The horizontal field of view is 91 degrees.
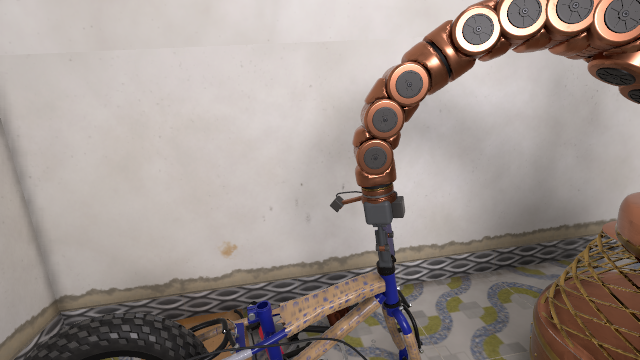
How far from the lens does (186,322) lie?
109.6cm

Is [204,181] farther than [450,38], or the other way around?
[204,181]

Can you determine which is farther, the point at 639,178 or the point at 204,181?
the point at 639,178

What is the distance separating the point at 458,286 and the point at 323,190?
64.0 cm

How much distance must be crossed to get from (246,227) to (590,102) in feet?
4.467

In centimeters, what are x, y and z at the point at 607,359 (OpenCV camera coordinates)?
(55.7, 34.8, 60.9)

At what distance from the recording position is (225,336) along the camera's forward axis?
2.081 feet

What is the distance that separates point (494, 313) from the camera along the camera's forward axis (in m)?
1.040

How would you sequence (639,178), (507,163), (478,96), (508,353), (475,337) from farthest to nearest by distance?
(639,178), (507,163), (478,96), (475,337), (508,353)

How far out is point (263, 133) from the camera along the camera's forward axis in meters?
1.029

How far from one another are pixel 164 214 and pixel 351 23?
2.838ft

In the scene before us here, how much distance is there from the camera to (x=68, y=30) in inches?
34.75

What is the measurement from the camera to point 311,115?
1.040 metres

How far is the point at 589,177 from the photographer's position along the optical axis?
126.7cm

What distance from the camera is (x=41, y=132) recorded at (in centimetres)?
92.9

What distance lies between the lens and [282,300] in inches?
45.93

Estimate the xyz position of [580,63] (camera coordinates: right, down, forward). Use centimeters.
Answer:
(95.0, -42.5, 114.7)

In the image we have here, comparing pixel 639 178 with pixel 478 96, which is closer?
pixel 478 96

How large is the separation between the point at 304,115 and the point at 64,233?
855mm

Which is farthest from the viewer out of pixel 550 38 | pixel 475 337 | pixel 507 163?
pixel 507 163

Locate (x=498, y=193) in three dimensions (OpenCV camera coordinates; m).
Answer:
(0.691, 0.052, 1.218)

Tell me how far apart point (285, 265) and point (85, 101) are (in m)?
0.815

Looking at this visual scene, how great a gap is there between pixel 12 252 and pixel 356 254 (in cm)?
105.7
